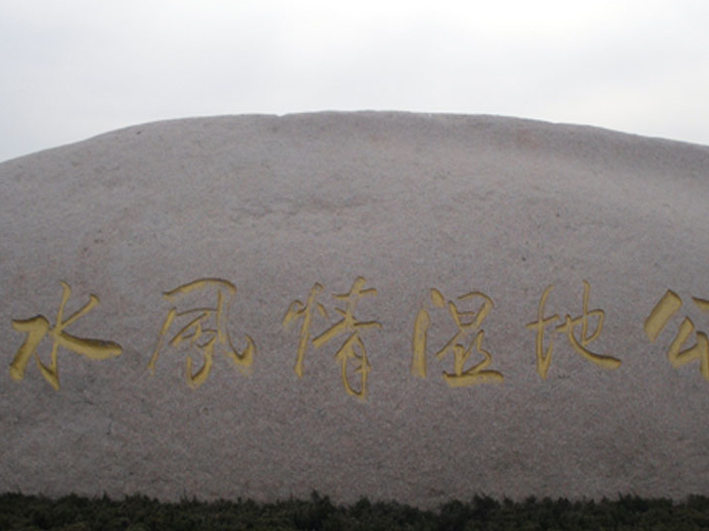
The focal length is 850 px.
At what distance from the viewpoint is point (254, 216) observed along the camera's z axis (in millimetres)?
4214

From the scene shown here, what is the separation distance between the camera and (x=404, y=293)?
12.8 feet

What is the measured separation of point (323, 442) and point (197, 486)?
567 mm

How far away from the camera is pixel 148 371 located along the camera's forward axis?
12.6 feet

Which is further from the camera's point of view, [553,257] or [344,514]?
[553,257]

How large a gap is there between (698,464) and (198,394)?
2244mm

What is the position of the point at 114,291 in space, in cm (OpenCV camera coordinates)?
(-110, 13, 400)

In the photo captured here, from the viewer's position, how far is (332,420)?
367 cm

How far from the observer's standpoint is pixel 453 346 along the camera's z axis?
3795mm

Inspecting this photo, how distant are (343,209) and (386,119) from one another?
863mm

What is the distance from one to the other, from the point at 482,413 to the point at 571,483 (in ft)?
1.61

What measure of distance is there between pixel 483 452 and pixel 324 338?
87 centimetres

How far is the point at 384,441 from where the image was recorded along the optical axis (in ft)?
11.9

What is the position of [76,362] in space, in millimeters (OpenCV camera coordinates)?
(-1250, 441, 3883)

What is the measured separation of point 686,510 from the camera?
3398 mm

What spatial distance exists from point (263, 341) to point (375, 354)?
0.51 metres

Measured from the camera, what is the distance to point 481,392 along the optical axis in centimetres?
371

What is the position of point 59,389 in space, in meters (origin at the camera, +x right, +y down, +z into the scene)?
(-1.32, 0.56, 3.85)

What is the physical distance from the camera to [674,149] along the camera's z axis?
4934mm
